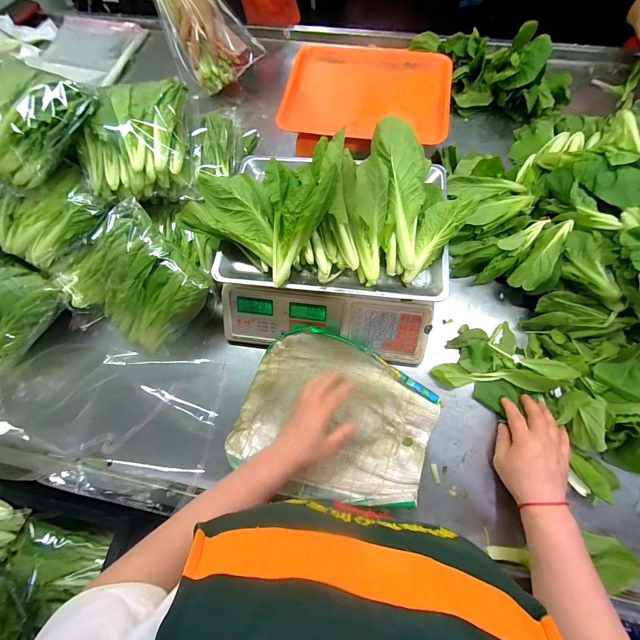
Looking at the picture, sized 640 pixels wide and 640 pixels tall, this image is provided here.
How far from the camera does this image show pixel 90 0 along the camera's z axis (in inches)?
38.17

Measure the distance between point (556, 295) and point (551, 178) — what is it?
0.649 ft

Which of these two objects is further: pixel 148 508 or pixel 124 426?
pixel 124 426

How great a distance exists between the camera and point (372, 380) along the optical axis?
0.46 metres

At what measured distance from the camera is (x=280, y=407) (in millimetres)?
481

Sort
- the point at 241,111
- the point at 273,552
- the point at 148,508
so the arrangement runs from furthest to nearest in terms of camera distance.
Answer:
the point at 241,111 → the point at 148,508 → the point at 273,552

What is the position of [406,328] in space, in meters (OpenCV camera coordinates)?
(0.133, 0.012, 0.457)

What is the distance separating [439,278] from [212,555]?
400 millimetres

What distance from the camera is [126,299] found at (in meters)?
0.46

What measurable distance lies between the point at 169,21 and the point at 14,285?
604 millimetres

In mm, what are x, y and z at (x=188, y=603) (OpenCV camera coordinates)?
(-82, 177, 186)

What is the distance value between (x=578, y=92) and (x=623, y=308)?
571 mm

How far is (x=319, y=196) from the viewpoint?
0.37 m

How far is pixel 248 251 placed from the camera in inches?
17.21

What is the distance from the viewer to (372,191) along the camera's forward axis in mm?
403

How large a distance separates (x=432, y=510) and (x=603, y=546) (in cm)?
21.6

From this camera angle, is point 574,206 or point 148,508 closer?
point 148,508

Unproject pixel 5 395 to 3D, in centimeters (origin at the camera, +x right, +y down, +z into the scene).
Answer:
(-53.8, 12.9, 50.9)

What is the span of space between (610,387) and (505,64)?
0.68 meters

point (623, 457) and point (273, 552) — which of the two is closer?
point (273, 552)

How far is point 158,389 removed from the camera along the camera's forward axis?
493 mm

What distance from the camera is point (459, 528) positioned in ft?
1.35

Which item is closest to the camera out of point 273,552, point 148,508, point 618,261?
point 273,552
